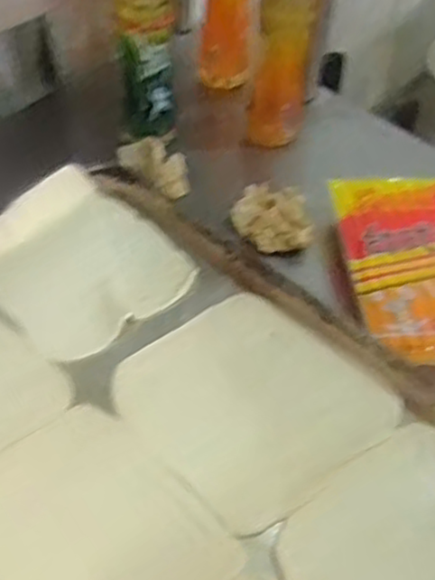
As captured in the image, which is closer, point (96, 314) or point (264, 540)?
point (264, 540)

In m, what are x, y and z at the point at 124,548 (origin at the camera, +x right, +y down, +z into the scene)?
(-0.068, 0.189, 0.476)

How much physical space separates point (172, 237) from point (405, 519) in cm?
34.9

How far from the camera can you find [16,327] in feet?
1.99

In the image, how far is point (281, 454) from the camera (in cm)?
54.7

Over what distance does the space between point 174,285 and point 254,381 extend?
124mm

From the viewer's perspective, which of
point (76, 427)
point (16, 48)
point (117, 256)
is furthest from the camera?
point (16, 48)

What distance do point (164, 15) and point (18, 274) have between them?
36.6 centimetres

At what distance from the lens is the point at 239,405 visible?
57.7cm

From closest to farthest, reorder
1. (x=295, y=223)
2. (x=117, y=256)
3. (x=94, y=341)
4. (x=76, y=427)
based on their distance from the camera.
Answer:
(x=76, y=427), (x=94, y=341), (x=117, y=256), (x=295, y=223)

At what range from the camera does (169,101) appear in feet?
2.95

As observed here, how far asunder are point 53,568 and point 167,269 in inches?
11.99

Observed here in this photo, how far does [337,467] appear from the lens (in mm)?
535

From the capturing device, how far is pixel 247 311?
644 mm

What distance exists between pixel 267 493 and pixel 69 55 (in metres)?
0.72

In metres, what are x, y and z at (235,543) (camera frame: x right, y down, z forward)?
(0.014, 0.186, 0.481)

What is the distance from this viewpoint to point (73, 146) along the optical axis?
1.06 meters

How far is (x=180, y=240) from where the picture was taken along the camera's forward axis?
695 mm

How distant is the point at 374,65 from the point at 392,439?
125.4 cm

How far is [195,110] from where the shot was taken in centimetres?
104.7

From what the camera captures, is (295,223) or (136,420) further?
(295,223)

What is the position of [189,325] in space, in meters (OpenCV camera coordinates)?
(-0.025, 0.033, 0.617)

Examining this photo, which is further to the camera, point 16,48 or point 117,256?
point 16,48
